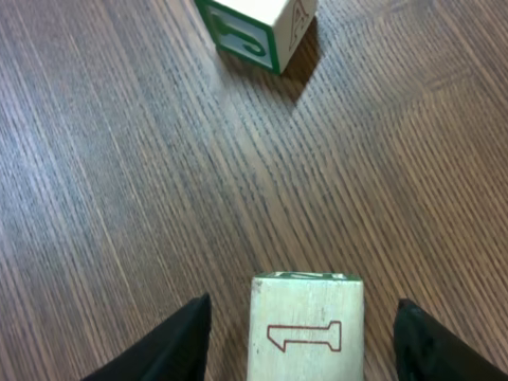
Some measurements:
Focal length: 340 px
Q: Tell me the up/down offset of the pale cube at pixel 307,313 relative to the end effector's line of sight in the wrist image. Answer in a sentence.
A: That's 0.5 centimeters up, gripper frame.
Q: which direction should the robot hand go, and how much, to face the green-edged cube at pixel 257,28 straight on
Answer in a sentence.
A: Move the gripper 1.4 centimeters to the left and 7.3 centimeters up.
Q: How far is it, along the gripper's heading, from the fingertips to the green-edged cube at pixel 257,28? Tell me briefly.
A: Something like 4.6 centimeters.
